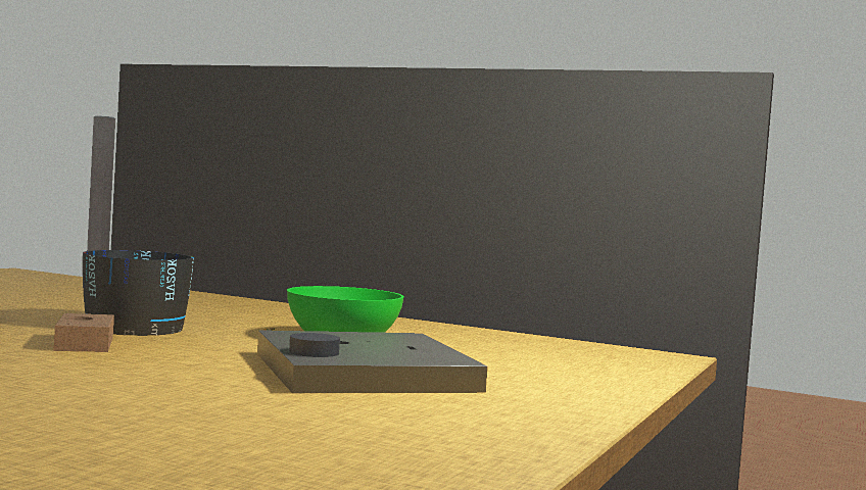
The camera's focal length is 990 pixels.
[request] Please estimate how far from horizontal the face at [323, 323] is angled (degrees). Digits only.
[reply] 60
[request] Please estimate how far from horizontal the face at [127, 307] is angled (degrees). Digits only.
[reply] 83
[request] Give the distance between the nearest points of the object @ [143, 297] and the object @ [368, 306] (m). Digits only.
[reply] 0.115
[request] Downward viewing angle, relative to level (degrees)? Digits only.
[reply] 3
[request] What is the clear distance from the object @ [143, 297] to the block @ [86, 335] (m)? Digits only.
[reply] 0.021
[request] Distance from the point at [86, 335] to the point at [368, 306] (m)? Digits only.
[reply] 0.303
